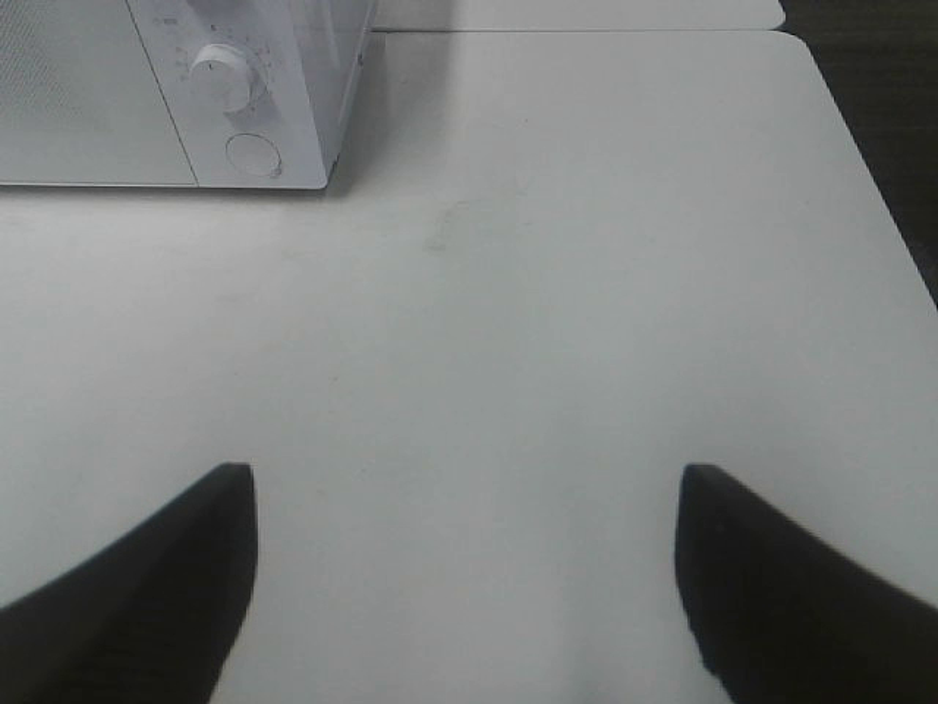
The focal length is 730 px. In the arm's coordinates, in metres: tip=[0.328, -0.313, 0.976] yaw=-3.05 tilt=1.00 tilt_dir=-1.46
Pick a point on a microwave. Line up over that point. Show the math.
Microwave: pixel (178, 88)
Where the gripper would land: below the image
Offset right in the image ≈ -0.181 m
Offset up in the image ≈ 0.350 m
Image right, in the arm's axes = (cos(yaw), sin(yaw)) = (cos(-3.05), sin(-3.05)) = (-0.996, -0.091)
Image up, in the arm's axes = (-sin(yaw), cos(yaw)) = (0.091, -0.996)
Move = offset right × image right + offset up × image up = -0.181 × (-0.996, -0.091) + 0.350 × (0.091, -0.996) = (0.212, -0.332) m
New position = tip + move = (0.328, -0.313) + (0.212, -0.332) = (0.540, -0.645) m
Length of the move = √(0.212² + (-0.332)²) = 0.394 m
Lined up to begin with (within 0.02 m)? 0.394 ≥ 0.02, so no
